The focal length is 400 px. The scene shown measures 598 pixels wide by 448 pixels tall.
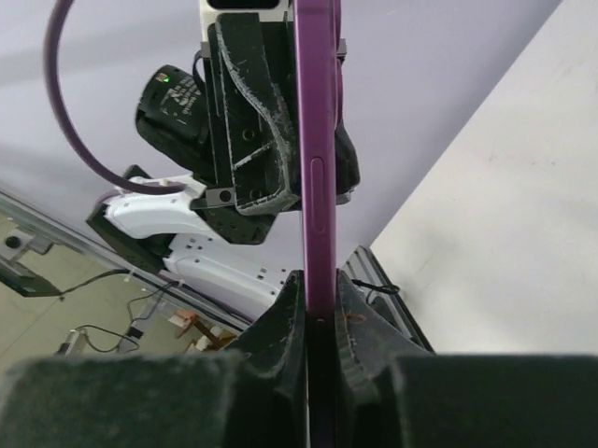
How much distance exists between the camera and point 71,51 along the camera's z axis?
723mm

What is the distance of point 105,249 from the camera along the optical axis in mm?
803

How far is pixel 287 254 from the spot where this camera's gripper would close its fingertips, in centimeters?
73.3

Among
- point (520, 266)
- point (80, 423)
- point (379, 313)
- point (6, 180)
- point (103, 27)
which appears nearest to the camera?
point (80, 423)

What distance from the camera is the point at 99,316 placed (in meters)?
3.007

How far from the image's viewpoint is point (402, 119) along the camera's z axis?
0.781 metres

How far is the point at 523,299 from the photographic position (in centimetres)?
40.9

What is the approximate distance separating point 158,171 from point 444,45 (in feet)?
1.947

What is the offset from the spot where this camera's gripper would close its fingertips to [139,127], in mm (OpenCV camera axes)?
(-121, -87, 142)

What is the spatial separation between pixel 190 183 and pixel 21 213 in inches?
22.14

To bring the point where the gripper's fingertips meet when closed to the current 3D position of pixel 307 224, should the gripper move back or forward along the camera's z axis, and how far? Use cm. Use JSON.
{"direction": "back", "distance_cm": 5.1}

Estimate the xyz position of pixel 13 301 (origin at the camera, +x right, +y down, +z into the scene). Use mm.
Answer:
(-1918, 527, 2834)

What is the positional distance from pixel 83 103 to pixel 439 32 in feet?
2.171

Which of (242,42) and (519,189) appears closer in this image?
(242,42)

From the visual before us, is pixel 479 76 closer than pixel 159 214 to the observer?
No

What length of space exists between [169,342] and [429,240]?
3012 millimetres

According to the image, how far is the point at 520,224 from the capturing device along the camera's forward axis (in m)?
0.476

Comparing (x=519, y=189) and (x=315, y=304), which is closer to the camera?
(x=315, y=304)

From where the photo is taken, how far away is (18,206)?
2.571ft

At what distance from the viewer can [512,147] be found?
0.583m

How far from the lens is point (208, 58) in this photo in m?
0.214

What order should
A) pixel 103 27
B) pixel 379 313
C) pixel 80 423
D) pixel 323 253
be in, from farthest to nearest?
pixel 103 27 → pixel 379 313 → pixel 323 253 → pixel 80 423

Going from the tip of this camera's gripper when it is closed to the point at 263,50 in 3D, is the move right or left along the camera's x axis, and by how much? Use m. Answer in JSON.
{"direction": "left", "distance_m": 0.026}

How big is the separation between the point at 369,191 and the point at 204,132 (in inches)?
22.98

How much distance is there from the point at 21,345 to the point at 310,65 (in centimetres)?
319.4

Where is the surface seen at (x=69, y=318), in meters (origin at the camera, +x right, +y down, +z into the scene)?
(-1.594, 0.663, 2.909)

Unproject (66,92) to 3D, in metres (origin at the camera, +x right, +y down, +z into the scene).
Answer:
(-0.410, -0.233, 0.744)
